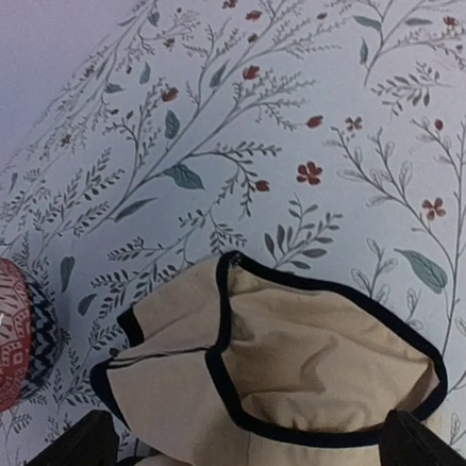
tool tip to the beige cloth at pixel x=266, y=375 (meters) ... 0.092
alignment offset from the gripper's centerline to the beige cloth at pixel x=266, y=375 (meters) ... right: 0.009, then down: 0.051
